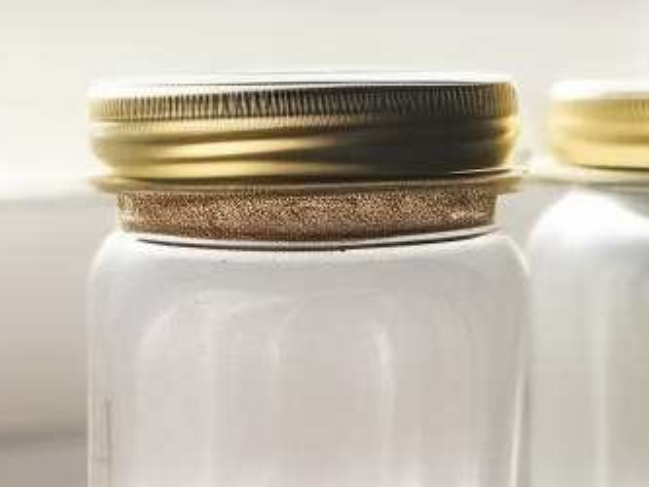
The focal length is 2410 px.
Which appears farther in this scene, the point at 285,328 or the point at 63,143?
the point at 63,143

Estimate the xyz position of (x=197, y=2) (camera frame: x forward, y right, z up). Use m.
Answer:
(1.00, -0.05, 0.10)

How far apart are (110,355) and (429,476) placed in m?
0.09

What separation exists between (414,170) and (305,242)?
3 centimetres

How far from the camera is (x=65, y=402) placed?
3.22ft

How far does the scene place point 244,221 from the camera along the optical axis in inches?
22.9

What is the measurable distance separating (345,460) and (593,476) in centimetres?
9

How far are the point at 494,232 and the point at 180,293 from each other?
0.28 feet

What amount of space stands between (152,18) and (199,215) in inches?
16.2

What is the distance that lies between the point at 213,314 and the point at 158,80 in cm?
6

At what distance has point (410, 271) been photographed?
59 centimetres

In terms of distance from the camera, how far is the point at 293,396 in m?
0.58

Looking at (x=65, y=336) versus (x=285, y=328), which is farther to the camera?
(x=65, y=336)

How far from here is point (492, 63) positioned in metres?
1.08

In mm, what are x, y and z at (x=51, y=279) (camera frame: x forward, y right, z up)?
(969, -108, -15)

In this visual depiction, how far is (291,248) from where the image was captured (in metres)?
0.58

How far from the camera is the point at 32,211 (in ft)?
3.14

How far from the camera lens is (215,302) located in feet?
1.92

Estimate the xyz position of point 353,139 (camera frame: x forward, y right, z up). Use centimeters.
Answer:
(56, 1, 2)

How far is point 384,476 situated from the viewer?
0.59 metres
